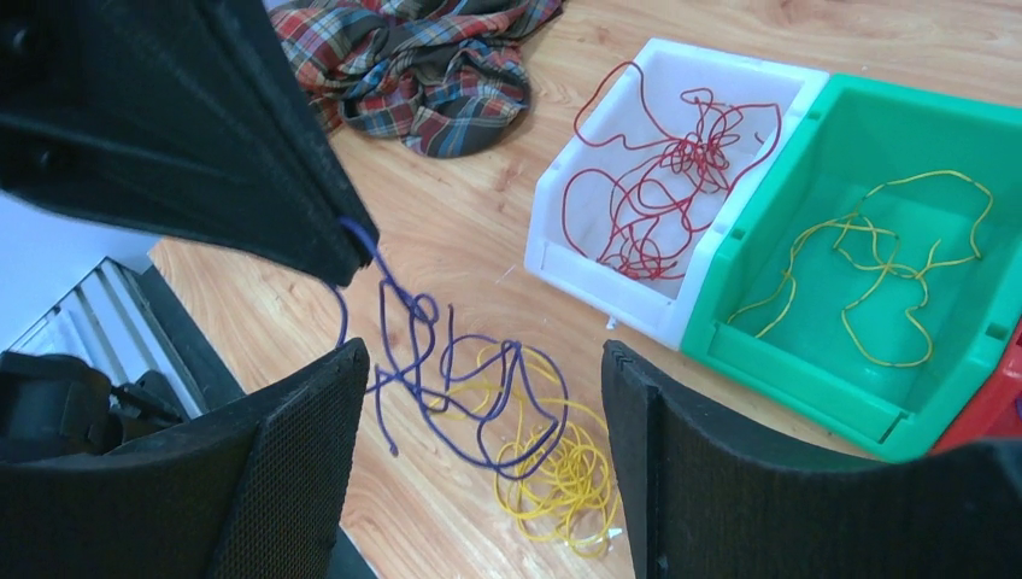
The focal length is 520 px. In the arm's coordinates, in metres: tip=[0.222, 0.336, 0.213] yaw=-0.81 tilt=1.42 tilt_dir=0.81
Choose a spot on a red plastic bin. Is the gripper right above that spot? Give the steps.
Red plastic bin: pixel (988, 419)
Spot straight below the gripper: (600, 484)
Error right in the picture: about 0.175 m
Error up in the picture: about 0.005 m
Picture right, in the arm's axes = (cos(yaw), sin(yaw)) = (cos(-0.81), sin(-0.81)) = (0.689, -0.724)
Picture up, in the arm's axes = (-sin(yaw), cos(yaw)) = (0.724, 0.689)
Move = error right * picture right + error up * picture up = 0.175 * (0.689, -0.724) + 0.005 * (0.724, 0.689) = (0.124, -0.123) m
New position = tip + move = (0.222, 0.336) + (0.124, -0.123) = (0.346, 0.213) m
Length of the move = sqrt(0.124^2 + (-0.123)^2) = 0.175 m
Lined up (within 0.02 m)? 0.175 >= 0.02, so no
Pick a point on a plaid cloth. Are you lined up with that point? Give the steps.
Plaid cloth: pixel (410, 71)
Spot straight below the gripper: (600, 484)
Error right in the picture: about -0.136 m
Error up in the picture: about 0.369 m
Picture right, in the arm's axes = (cos(yaw), sin(yaw)) = (cos(-0.81), sin(-0.81)) = (0.689, -0.724)
Picture up, in the arm's axes = (-sin(yaw), cos(yaw)) = (0.724, 0.689)
Move = error right * picture right + error up * picture up = -0.136 * (0.689, -0.724) + 0.369 * (0.724, 0.689) = (0.173, 0.353) m
New position = tip + move = (0.222, 0.336) + (0.173, 0.353) = (0.395, 0.689) m
Length of the move = sqrt(0.173^2 + 0.353^2) = 0.393 m
Lined up (within 0.02 m)? 0.393 >= 0.02, so no
